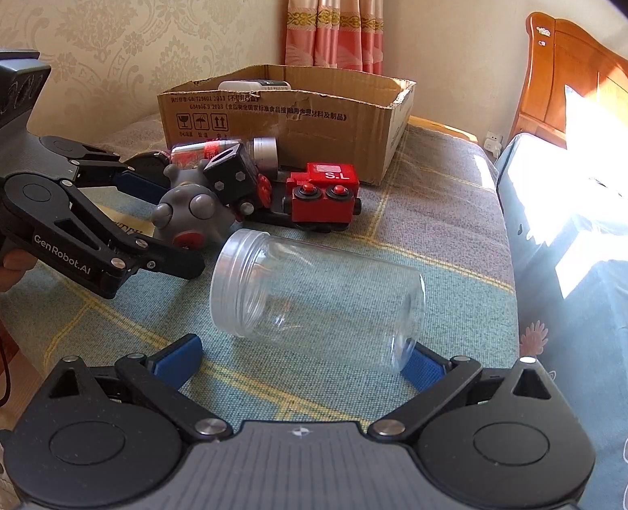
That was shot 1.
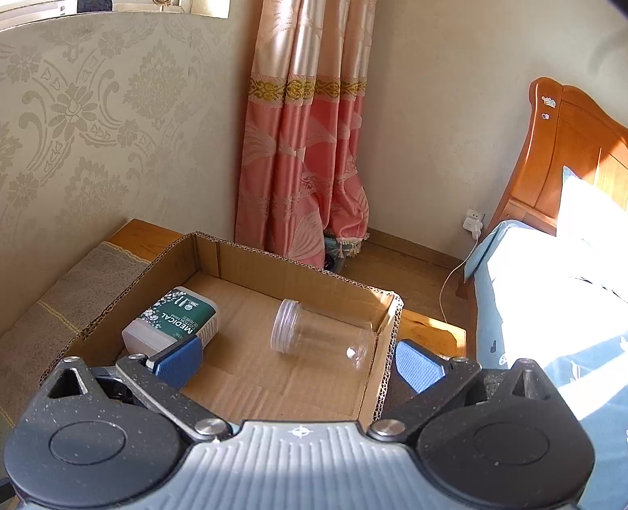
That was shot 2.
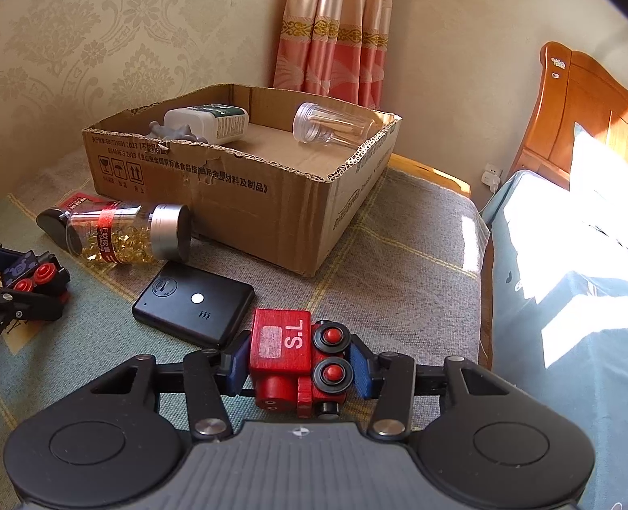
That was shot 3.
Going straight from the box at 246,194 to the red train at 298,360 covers 10.7 centimeters.
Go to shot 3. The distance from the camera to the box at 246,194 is 17.9 centimeters.
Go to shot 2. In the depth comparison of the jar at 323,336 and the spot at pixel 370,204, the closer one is the jar at 323,336.
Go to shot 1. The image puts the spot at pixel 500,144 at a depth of 120.6 centimeters.
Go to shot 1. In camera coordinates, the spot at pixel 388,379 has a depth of 13.9 centimeters.
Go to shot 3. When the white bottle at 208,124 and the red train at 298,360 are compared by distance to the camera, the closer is the red train.
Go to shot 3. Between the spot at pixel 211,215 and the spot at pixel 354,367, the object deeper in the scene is the spot at pixel 211,215.
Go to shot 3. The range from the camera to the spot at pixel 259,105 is 39.3 centimeters.
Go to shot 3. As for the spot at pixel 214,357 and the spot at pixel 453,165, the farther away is the spot at pixel 453,165.
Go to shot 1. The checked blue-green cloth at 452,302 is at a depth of 17.9 centimeters.
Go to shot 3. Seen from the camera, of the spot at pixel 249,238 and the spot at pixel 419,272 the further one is the spot at pixel 419,272.
